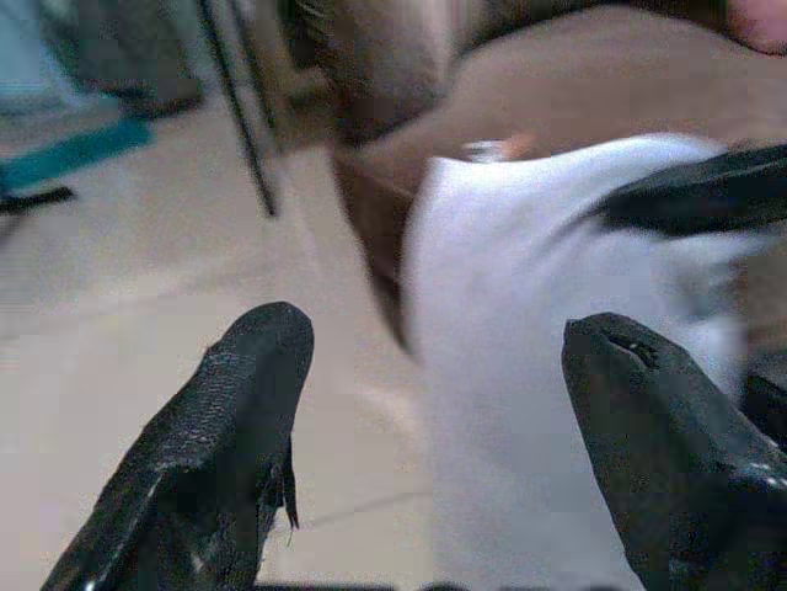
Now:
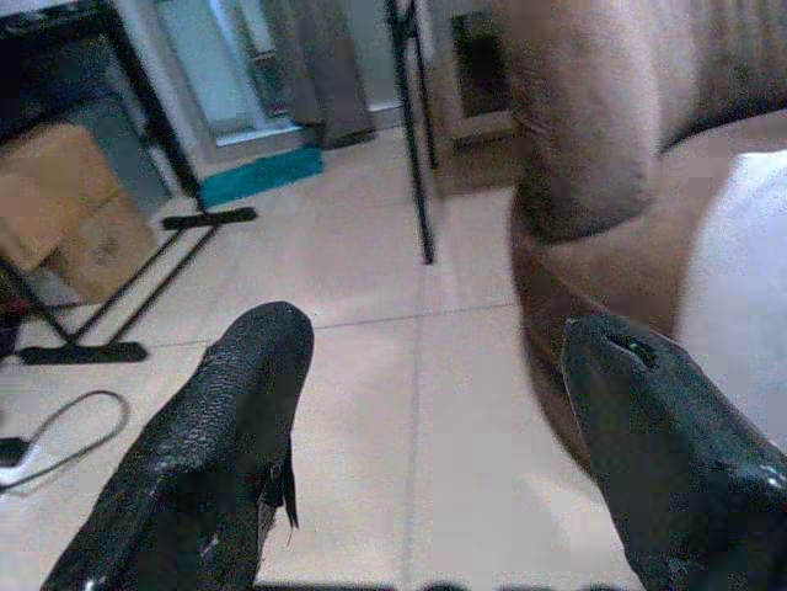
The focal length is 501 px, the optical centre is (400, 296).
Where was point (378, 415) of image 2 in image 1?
hidden
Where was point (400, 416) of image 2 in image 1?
hidden
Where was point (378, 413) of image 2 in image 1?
hidden
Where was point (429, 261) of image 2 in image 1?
[273, 215]
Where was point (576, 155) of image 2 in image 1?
[361, 39]
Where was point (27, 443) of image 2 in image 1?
out of view
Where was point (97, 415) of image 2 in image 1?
out of view
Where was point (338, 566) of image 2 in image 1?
hidden
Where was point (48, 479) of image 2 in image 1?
out of view
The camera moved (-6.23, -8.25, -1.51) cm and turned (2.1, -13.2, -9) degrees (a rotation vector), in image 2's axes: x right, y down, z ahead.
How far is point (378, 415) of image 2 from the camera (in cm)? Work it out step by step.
Match in image 1: hidden, so can't triangulate
Estimated depth: about 88.0 cm
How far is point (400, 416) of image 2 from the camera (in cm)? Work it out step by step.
Match in image 1: hidden, so can't triangulate
Estimated depth: about 86.8 cm
